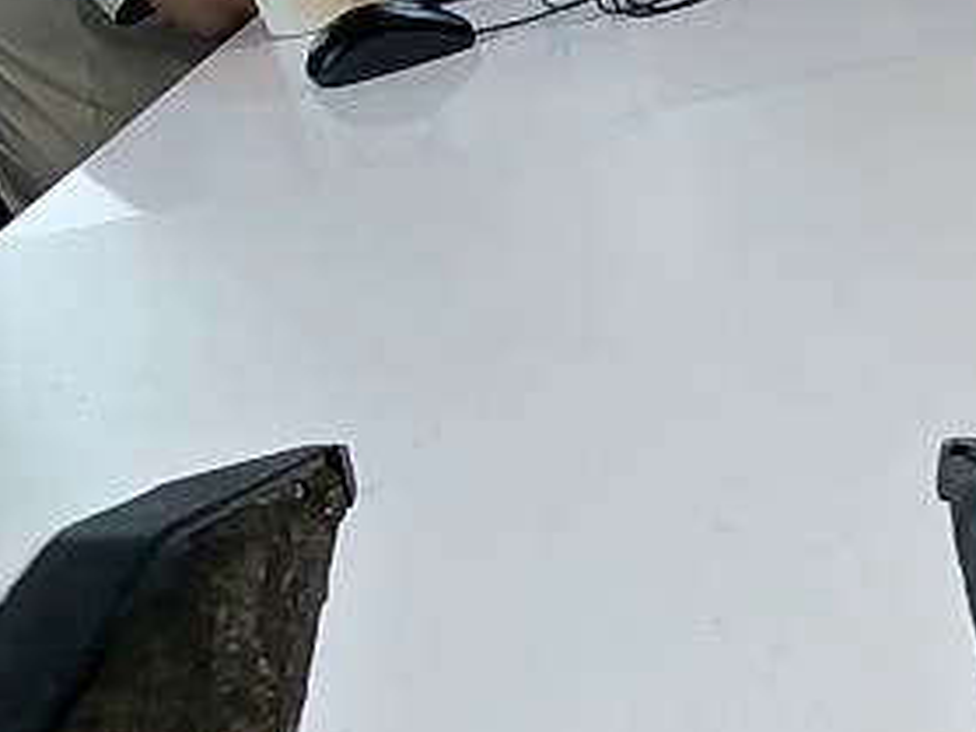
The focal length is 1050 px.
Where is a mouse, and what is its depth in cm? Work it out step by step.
Location: (390, 43)
Edge pixels: (309, 58), (461, 17)
Size in pixels = sqrt((461 - 309)**2 + (58 - 17)**2) = 157 px
Physical size ~ 9.9 cm
Distance from the camera = focal length * physical size / size in pixels = 1050 * 9.9 / 157 = 66.2 cm
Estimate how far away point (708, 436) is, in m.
0.281
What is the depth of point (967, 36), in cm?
48.1
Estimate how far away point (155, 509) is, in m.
0.077
